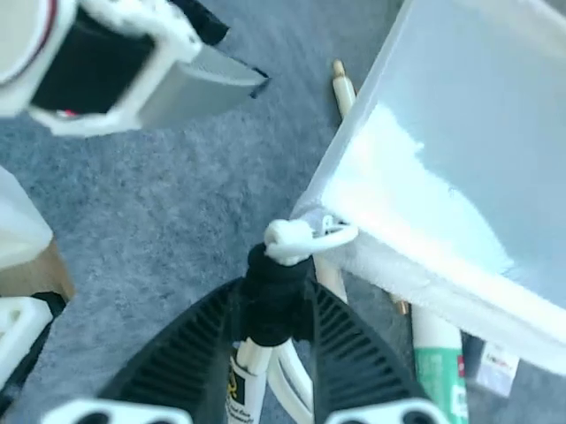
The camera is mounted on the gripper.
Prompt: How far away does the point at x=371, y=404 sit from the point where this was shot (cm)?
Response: approx. 7.8 centimetres

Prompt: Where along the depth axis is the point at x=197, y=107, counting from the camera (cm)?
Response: approx. 12.8 centimetres

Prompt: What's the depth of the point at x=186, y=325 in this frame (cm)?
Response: approx. 9.9 centimetres

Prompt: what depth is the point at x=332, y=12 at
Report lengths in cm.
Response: approx. 26.2 centimetres

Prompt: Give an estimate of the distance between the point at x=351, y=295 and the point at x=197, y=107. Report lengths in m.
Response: approx. 0.116 metres

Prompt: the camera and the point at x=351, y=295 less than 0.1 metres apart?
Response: no

